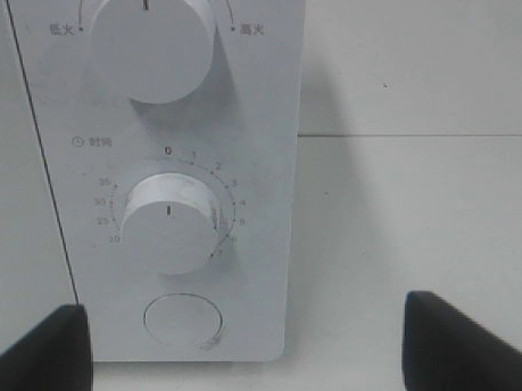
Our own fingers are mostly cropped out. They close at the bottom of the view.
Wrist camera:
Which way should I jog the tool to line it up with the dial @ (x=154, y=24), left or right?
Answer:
left
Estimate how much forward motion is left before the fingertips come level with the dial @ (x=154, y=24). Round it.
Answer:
around 8cm
